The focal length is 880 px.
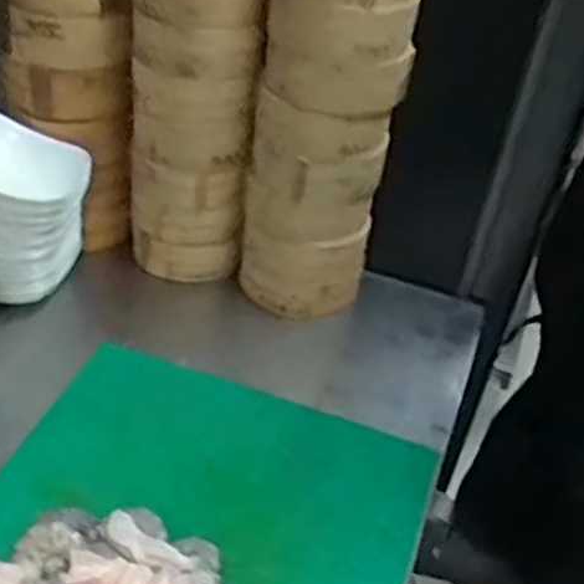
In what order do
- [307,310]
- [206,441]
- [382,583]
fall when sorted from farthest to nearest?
1. [307,310]
2. [206,441]
3. [382,583]

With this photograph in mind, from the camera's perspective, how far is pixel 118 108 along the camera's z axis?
104.8cm

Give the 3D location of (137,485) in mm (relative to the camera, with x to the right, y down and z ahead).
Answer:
(-152, 190, 843)

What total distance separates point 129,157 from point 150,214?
8.0 cm

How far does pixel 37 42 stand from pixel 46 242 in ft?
0.77

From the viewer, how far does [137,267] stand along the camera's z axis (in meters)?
1.17

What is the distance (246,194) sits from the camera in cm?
108.2

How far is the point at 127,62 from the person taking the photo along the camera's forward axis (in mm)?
1016

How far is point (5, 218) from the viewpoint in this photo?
978mm

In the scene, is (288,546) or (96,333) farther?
(96,333)

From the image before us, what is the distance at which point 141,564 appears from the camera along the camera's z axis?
0.74 m

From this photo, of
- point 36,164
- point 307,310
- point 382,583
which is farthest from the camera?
point 307,310

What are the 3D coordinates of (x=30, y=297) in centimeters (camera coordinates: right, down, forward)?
(-32.0, 0.7, 105.0)

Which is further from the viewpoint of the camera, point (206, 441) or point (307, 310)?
point (307, 310)

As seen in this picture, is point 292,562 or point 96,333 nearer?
point 292,562

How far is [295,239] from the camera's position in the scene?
1088mm

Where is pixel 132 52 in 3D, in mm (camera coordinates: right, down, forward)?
(-183, -271, 1002)

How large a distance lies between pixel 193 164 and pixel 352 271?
0.875 ft

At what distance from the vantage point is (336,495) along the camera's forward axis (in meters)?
0.88

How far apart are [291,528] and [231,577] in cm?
8.6

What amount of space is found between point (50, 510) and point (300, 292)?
472 millimetres

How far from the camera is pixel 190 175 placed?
3.539 feet

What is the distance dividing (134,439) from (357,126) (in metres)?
0.43
